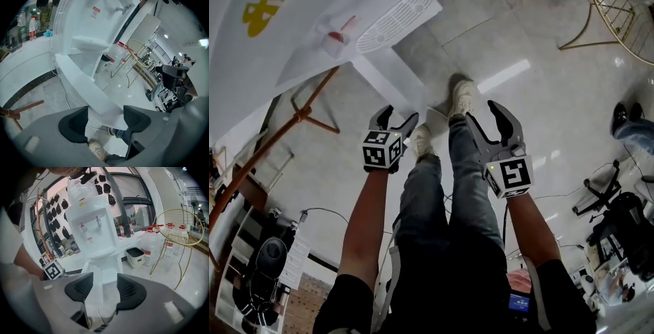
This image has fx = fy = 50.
I need to know if the dispenser at (95, 222) is closer than 500 mm to the camera. Yes or no? Answer: Yes
Which of the spot at (143, 219) and the dark bin at (134, 255) is at the greater distance from the camera? Reply in plain English. Answer: For the spot at (143, 219) versus the dark bin at (134, 255), the deeper object is the spot at (143, 219).
Please report the distance between the lens and the spot at (146, 277). [mm] Reply in plain English. Answer: Relative to the camera, the spot at (146, 277) sits at a depth of 456 mm.
Any idea how far the dark bin at (134, 255) is from the spot at (99, 242) (mm)? Reply in plain English. Answer: The distance of the dark bin at (134, 255) from the spot at (99, 242) is about 572 mm.
Is the spot at (144, 259) more remote from the camera than the spot at (99, 242)? Yes or no? Answer: Yes
Find the distance between the spot at (112, 289) and the dispenser at (95, 222). [mm] Reply in plain English. Answer: The actual distance between the spot at (112, 289) and the dispenser at (95, 222) is close to 694 mm.
